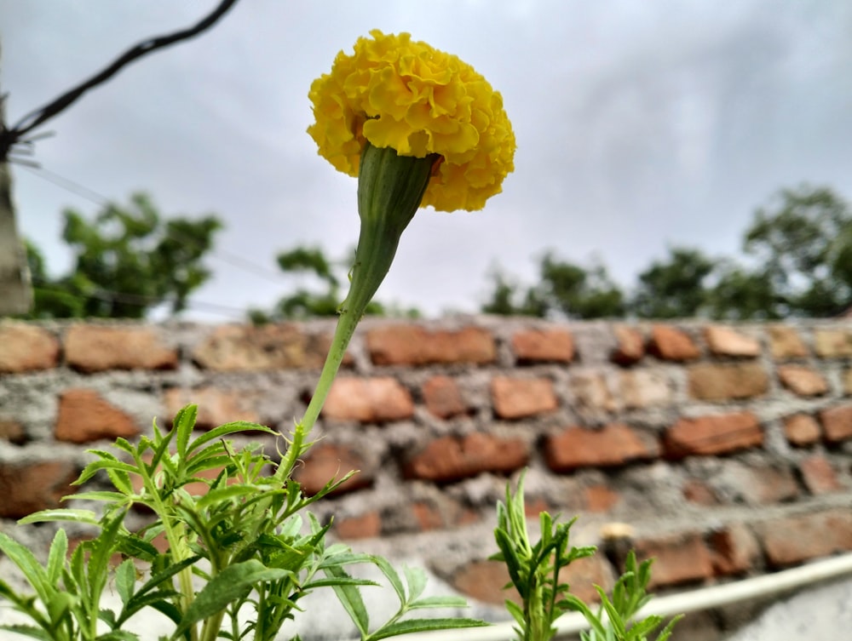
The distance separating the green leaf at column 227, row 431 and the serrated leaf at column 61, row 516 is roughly 0.06 m.
